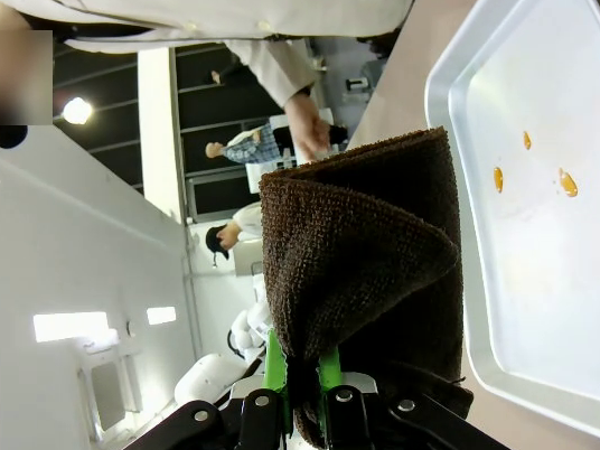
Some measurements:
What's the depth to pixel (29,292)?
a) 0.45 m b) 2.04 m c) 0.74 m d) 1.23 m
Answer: b
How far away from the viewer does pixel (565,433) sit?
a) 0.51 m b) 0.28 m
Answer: b
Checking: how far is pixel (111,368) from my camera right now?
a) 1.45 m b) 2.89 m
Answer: b
